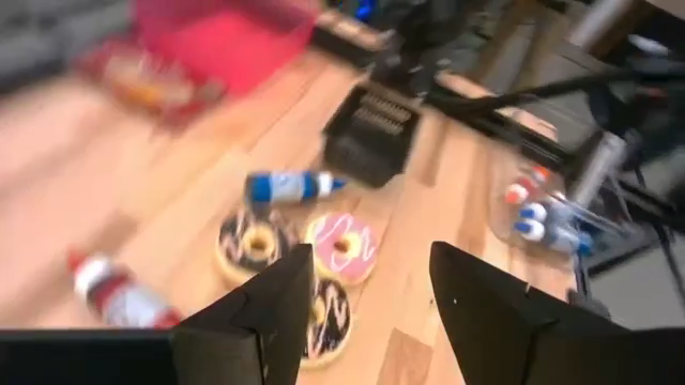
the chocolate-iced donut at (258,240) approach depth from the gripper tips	207 mm.
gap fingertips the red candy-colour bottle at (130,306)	240 mm.
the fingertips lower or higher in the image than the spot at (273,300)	Higher.
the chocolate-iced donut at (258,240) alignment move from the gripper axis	Left by 95 mm and down by 101 mm.
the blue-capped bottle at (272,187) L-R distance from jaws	Left by 90 mm.
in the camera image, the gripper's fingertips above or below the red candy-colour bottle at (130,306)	Above.
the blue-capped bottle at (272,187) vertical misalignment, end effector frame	Down by 66 mm.
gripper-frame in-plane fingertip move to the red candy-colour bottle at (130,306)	Left by 174 mm and down by 114 mm.
